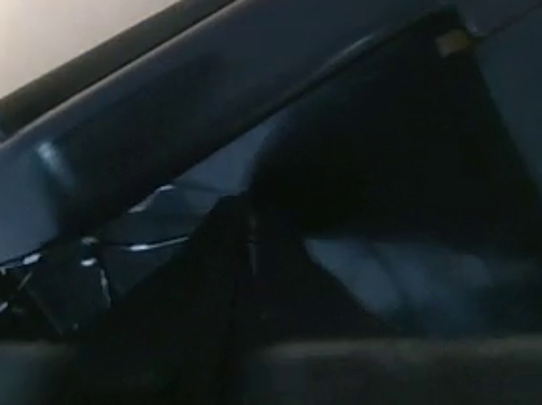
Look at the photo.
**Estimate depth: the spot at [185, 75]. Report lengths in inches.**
About 2.6 inches.

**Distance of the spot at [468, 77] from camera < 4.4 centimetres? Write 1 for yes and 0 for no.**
0

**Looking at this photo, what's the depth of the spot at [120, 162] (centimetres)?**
6.6 centimetres, roughly.

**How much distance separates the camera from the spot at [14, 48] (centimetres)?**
16.2 centimetres, roughly.

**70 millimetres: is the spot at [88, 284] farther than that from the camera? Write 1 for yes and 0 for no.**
1

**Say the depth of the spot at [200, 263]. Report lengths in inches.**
Somewhere near 4.2 inches.

